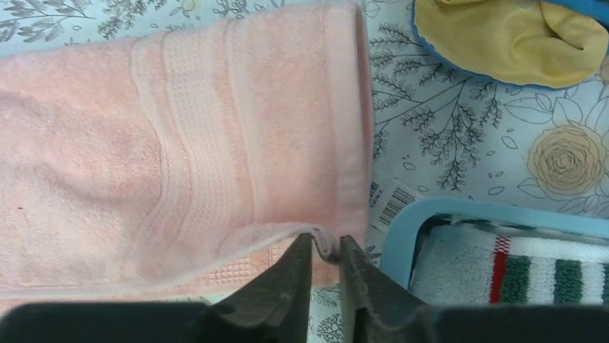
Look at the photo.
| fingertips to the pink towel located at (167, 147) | 124 mm |
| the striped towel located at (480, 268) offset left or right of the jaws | 57 mm right |
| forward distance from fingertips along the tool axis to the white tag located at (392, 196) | 56 mm |
